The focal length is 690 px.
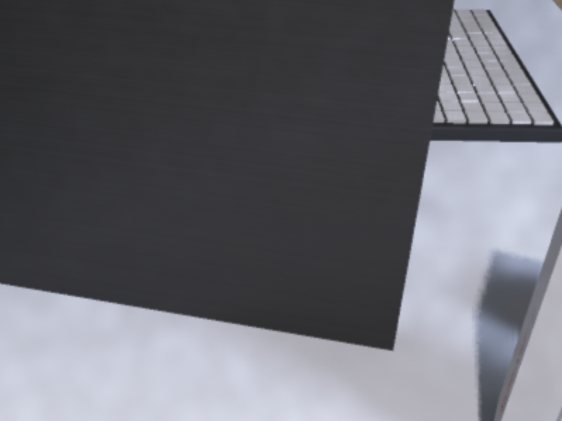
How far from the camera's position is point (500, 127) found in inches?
24.55

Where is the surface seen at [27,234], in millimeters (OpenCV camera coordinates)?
(-159, 15, 429)

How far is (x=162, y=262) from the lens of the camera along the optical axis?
0.418 meters

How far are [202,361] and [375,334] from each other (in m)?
0.105

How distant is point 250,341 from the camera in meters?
0.423

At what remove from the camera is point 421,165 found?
34.4 cm

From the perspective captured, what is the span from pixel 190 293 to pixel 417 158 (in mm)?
168

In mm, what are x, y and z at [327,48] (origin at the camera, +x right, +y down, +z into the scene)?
(21, -73, 321)

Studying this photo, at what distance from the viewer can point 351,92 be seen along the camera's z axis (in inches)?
13.01

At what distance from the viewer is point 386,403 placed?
38.6 centimetres

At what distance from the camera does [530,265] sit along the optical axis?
1.605 ft

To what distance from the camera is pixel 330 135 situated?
13.61 inches
